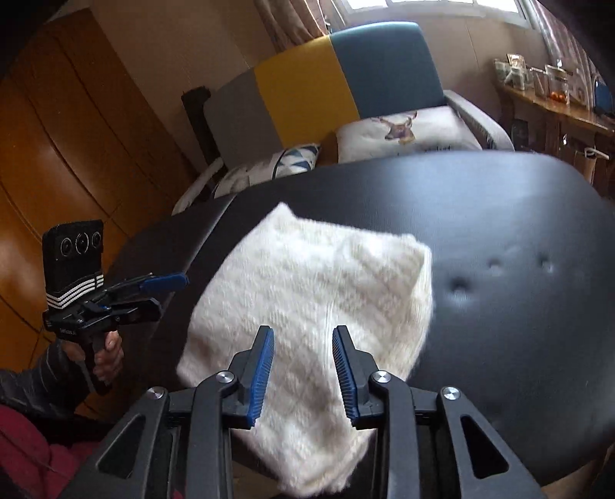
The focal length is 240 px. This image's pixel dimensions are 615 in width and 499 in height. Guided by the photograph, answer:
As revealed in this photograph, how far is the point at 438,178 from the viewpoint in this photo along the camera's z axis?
0.347m

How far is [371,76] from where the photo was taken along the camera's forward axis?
26.52 inches

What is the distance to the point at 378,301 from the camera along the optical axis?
16.6 cm

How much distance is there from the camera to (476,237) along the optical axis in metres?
0.251

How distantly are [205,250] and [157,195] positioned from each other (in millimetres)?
1174

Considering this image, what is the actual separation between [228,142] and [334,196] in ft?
3.083

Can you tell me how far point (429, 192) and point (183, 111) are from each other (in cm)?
160.2

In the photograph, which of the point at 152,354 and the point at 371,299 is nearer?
the point at 371,299

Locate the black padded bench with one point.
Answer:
(519, 306)

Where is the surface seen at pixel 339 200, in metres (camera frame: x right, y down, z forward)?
(0.068, -0.121, 0.414)

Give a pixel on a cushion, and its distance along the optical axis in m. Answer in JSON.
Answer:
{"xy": [406, 131], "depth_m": 0.631}

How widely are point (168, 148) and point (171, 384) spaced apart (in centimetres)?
166.1

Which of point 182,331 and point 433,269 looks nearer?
point 433,269

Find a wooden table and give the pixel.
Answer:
[557, 111]

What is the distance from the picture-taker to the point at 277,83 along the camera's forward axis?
0.801 m

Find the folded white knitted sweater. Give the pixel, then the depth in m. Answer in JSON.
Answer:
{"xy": [307, 306], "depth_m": 0.183}

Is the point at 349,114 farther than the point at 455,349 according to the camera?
Yes

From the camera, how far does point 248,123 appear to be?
974 millimetres

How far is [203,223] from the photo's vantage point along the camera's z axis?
611 mm

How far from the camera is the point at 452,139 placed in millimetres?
557

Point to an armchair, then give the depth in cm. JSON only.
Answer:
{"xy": [345, 77], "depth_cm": 70.9}

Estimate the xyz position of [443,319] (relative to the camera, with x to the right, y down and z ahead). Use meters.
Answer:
(0.151, 0.056, 0.217)
